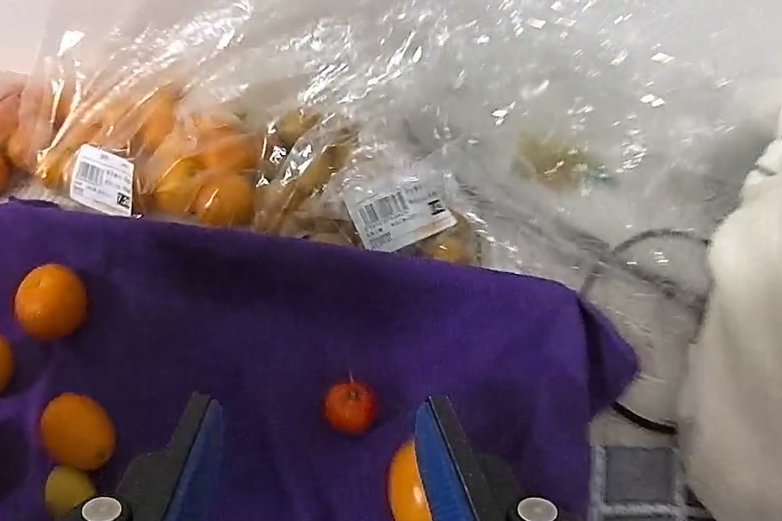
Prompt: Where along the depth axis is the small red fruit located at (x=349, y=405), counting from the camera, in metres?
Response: 0.217 metres or so.

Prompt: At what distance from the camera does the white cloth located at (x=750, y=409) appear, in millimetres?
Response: Close to 165 millimetres.

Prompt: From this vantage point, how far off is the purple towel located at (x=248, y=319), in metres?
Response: Looks like 0.258 metres.

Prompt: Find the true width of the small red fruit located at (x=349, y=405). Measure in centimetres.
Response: 2.3 centimetres wide.

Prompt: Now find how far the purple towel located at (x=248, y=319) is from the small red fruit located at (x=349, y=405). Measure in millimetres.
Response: ~70 millimetres

